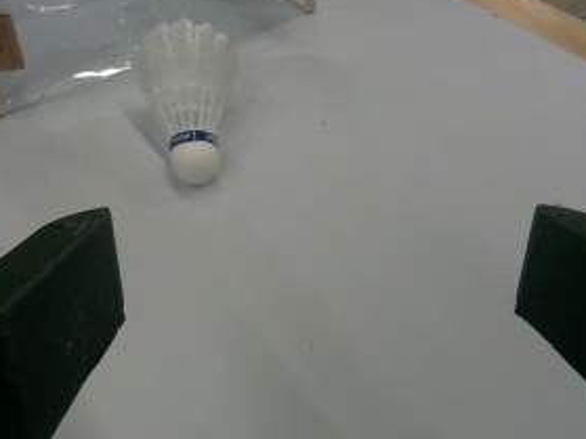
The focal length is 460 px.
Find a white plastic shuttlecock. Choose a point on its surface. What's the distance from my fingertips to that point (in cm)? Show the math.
Where the fingertips would meet: pixel (323, 263), depth: about 11.2 cm
White plastic shuttlecock: pixel (183, 72), depth: about 24.0 cm
Forward = object depth - fingertip depth = 24.0 - 11.2 = 12.8 cm
Right of the fingertips: about -6.3 cm
Down from the fingertips: about -9.3 cm
Straight-line distance = sqrt(forward^2 + right^2 + down^2) = sqrt(12.8^2 + (-6.3)^2 + (-9.3)^2) = 17.0 cm
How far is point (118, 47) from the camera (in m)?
0.326
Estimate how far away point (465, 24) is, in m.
0.361
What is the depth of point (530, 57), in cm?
33.5
